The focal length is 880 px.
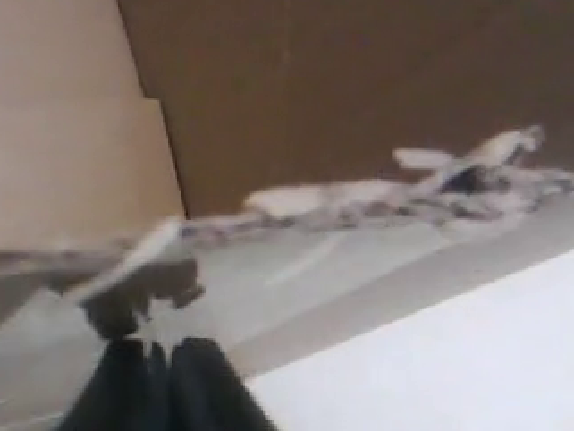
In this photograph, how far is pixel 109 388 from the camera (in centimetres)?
9.7

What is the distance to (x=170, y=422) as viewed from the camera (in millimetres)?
105

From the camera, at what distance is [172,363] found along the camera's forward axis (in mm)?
108

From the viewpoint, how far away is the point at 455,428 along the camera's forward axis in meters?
0.332

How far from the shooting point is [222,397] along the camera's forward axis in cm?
9.8

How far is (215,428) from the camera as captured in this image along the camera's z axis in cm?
9.1

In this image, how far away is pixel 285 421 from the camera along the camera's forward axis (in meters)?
0.296

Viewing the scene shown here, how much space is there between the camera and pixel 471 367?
34.8cm

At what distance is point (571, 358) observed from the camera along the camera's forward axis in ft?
1.239
